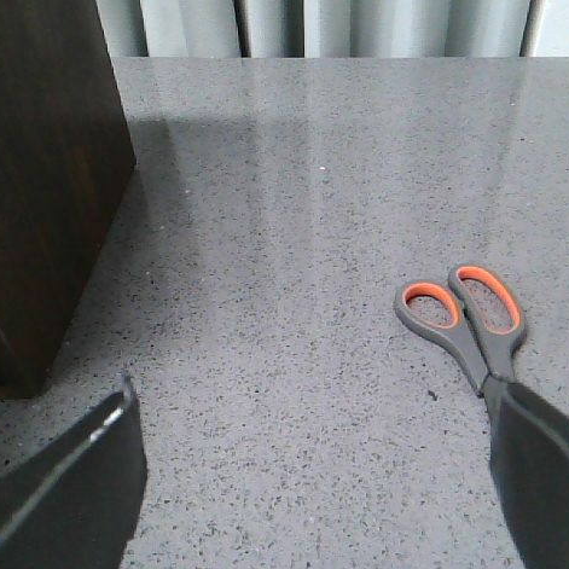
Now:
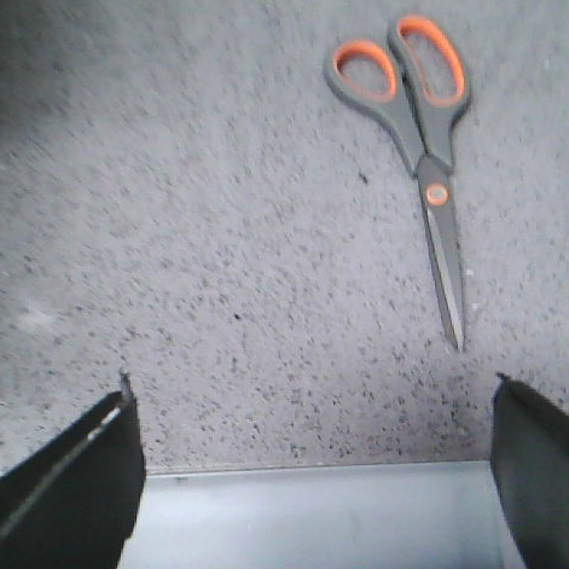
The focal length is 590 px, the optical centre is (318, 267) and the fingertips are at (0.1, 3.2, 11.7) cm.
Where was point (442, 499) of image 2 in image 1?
out of view
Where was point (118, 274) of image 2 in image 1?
[205, 471]
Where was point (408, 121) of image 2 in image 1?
[471, 346]
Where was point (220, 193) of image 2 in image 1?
[301, 402]
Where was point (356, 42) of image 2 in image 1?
[422, 284]
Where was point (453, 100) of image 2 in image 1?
[510, 332]
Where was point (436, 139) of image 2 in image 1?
[498, 363]
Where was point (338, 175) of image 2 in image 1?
[409, 391]
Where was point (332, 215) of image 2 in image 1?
[404, 427]
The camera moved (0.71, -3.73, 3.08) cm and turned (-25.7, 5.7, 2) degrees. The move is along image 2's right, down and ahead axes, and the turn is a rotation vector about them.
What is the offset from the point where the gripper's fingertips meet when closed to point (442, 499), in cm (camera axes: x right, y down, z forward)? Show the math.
Match in image 1: out of view, so can't triangulate
Depth ≈ 25.4 cm
Right of the camera = (x − centre x) × depth / focal length = (442 − 318) × 25.4 / 590 = 5.3 cm
Down from the camera = (y − centre y) × depth / focal length = (499 − 267) × 25.4 / 590 = 10.0 cm
From the fingertips = (right, down, depth) − fingertips = (5.3, 10.0, 25.4) − (0.1, 3.2, 11.7) = (5.2, 6.8, 13.7) cm
Between the fingers? no
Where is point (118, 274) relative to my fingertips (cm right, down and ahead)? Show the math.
Match in image 1: (205, 471)
Lens distortion: small
With the camera's turn undone = (205, 471) rotated by (25.7, -5.7, -2) degrees = (152, 204)
Shift in y = 204 − 274 = -70 px
Pixels from centre = 204 − 267 = -63 px
Depth = (focal length × move down − pixels from centre × move ahead) / shift = (590 × (-3.73) − (-63) × 3.08) / (-70) = (-2200.7 − (-194.04)) / (-70) = -2006.66 / (-70) = 28.7 cm
Right of the camera = (x − centre x) × depth / focal length = (118 − 318) × 28.7 / 590 = -9.7 cm
Down from the camera = (y − centre y) × depth / focal length = (274 − 267) × 28.7 / 590 = 0.3 cm
From the fingertips = (right, down, depth) − fingertips = (-9.7, 0.3, 28.7) − (0.1, 3.2, 11.7) = (-9.8, -2.9, 17.0) cm
Between the fingers? no
